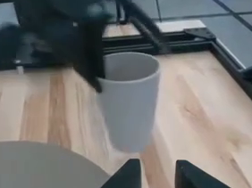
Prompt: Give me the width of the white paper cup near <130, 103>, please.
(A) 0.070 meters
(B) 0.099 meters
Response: A

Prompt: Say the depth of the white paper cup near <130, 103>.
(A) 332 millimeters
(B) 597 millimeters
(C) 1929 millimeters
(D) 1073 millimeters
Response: A

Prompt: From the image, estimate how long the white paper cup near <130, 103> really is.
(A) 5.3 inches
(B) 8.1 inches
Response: A

